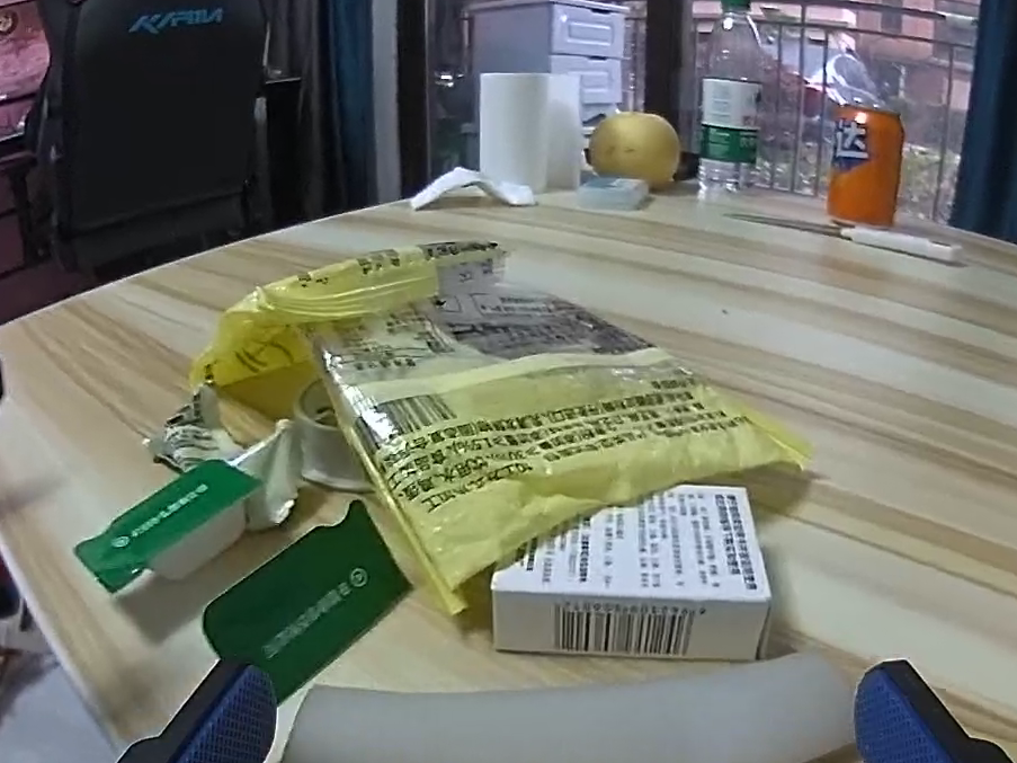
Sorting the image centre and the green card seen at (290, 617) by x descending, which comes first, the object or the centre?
the centre
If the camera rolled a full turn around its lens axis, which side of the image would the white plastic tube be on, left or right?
right
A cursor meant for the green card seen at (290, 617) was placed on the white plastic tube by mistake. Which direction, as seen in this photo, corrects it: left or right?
left
